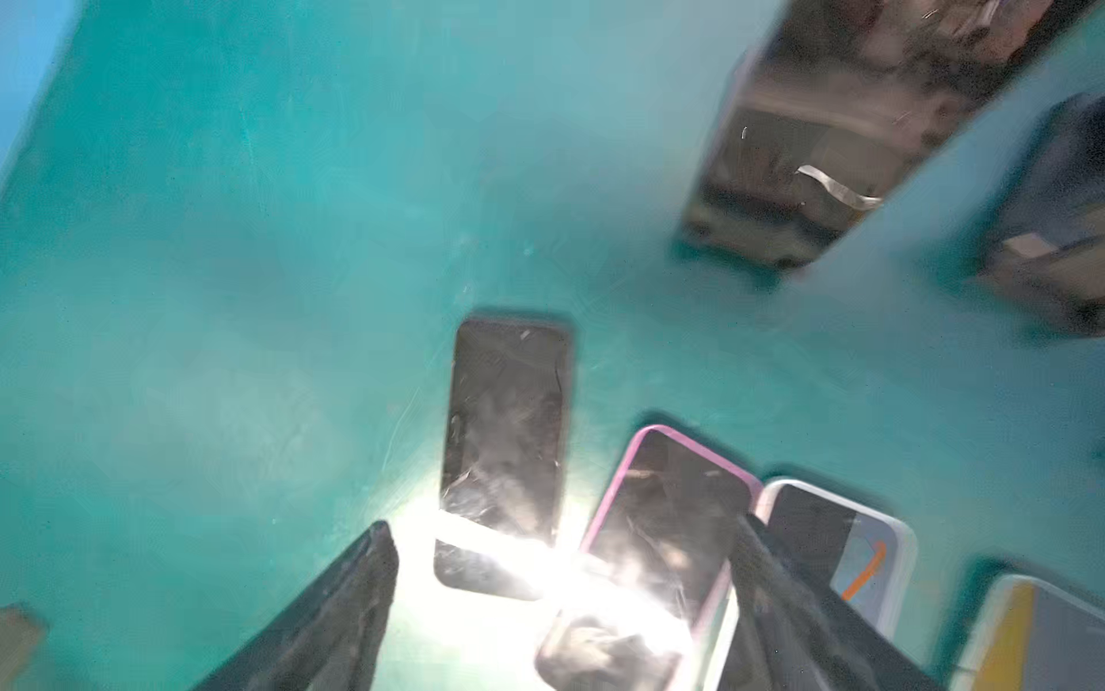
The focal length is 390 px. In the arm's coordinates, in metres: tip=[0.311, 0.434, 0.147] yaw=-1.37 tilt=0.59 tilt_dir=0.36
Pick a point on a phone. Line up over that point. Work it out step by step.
Phone: pixel (512, 358)
Going straight down, the gripper lands at: (575, 457)
Offset right in the image: about -0.038 m
Offset up in the image: about 0.054 m
Image right, in the arm's axes = (cos(yaw), sin(yaw)) = (cos(-1.37), sin(-1.37)) = (0.199, -0.980)
Image up, in the arm's axes = (-sin(yaw), cos(yaw)) = (0.980, 0.199)
Move = offset right * image right + offset up * image up = -0.038 * (0.199, -0.980) + 0.054 * (0.980, 0.199) = (0.045, 0.048) m
New position = tip + move = (0.311, 0.434) + (0.045, 0.048) = (0.356, 0.482) m
Distance to move = sqrt(0.045^2 + 0.048^2) = 0.066 m
Lined up before moving (within 0.02 m)? 0.066 >= 0.02, so no
